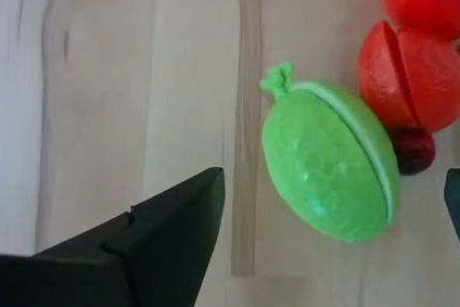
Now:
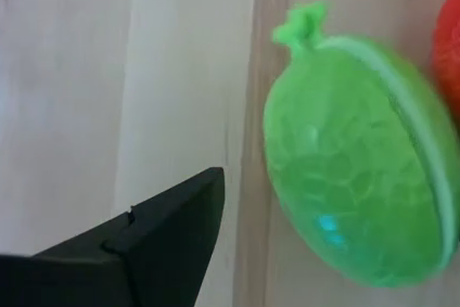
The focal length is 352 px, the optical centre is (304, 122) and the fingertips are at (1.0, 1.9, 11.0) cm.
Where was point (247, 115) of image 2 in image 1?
[237, 131]
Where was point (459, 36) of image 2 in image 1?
[371, 65]
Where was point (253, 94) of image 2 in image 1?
[240, 115]
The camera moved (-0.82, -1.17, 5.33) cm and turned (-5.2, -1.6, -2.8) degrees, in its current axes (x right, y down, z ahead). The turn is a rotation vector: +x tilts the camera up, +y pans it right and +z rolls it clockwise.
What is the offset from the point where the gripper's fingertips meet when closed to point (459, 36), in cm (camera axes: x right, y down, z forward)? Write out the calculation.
In image 1: (371, 65)
Lens distortion: small
Without the rotation = (371, 65) rotated by (5.2, 1.6, 2.8) degrees = (386, 35)
Parallax in x = 386 - 459 = -73 px
Pixels from centre = 386 - 304 = 82 px
Depth = (focal length × move right - pixels from centre × move ahead) / parallax = (352 × (-0.82) - 82 × 5.33) / (-73) = (-288.64 - 437.06) / (-73) = -725.7 / (-73) = 9.9 cm
Right of the camera = (x - centre x) × depth / focal length = (459 - 304) × 9.9 / 352 = 4.4 cm
Down from the camera = (y - centre y) × depth / focal length = (36 - 122) × 9.9 / 352 = -2.4 cm
Offset = (right, down, depth) - fingertips = (4.4, -2.4, 9.9) - (1.0, 1.9, 11.0) = (3.4, -4.3, -1.1) cm
Would the fingertips close on that exact spot? no
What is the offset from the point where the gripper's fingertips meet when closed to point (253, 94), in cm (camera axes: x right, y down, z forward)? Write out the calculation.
In image 1: (240, 115)
Lens distortion: small
Without the rotation = (240, 115) rotated by (5.2, 1.6, 2.8) degrees = (251, 80)
Parallax in y = 80 - 94 = -14 px
Pixels from centre = 80 - 122 = -42 px
Depth = (focal length × move down - pixels from centre × move ahead) / parallax = (352 × (-1.17) - (-42) × 5.33) / (-14) = (-411.84 - (-223.86)) / (-14) = -187.98 / (-14) = 13.4 cm
Right of the camera = (x - centre x) × depth / focal length = (253 - 304) × 13.4 / 352 = -1.9 cm
Down from the camera = (y - centre y) × depth / focal length = (94 - 122) × 13.4 / 352 = -1.1 cm
Offset = (right, down, depth) - fingertips = (-1.9, -1.1, 13.4) - (1.0, 1.9, 11.0) = (-2.9, -3.0, 2.4) cm
Would the fingertips close on that exact spot? no
